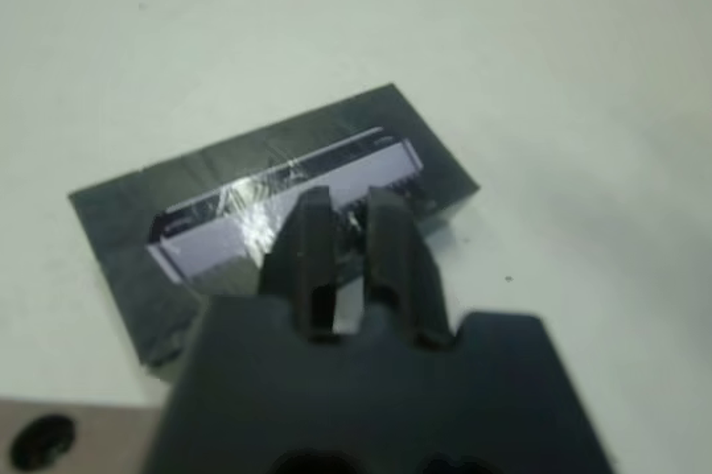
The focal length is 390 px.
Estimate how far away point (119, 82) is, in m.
0.153
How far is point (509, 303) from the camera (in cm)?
14.1
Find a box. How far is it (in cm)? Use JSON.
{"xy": [181, 230], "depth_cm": 10.4}
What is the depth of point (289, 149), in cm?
12.2
